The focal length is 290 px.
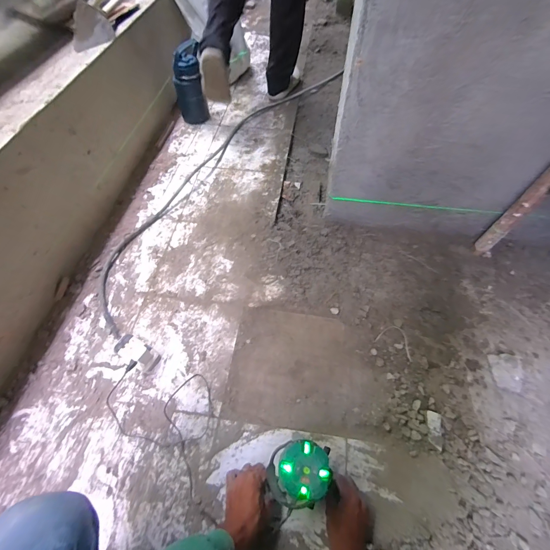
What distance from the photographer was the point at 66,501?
382 mm

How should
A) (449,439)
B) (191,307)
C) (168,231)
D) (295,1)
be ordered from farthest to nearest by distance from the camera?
(295,1) → (168,231) → (191,307) → (449,439)

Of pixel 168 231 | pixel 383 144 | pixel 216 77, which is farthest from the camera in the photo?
pixel 216 77

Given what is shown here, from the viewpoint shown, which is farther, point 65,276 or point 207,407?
point 65,276

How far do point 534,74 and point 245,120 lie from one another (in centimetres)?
111.9

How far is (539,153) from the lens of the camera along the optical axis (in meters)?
0.731

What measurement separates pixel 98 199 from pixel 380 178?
94.1 centimetres

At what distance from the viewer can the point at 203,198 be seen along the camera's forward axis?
110.0cm

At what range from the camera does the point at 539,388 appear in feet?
2.381

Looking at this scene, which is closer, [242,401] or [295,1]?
[242,401]

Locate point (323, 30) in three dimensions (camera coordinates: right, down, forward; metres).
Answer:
(0.363, -1.826, 2.151)

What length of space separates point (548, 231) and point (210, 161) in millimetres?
1232

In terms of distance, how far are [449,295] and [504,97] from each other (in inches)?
19.56

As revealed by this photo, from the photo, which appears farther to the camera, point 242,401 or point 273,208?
point 273,208

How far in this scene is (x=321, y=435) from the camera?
0.674 meters

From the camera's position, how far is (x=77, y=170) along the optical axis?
2.981 ft

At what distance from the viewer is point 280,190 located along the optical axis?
44.42 inches

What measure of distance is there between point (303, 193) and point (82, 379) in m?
0.948

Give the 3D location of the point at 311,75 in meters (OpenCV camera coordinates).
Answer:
(0.218, -1.177, 1.700)

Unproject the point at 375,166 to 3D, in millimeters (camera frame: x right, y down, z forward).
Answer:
(285, -307, 815)

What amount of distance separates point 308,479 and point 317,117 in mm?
1529

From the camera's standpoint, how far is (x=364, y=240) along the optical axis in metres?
0.974

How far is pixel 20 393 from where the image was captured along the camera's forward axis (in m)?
0.751
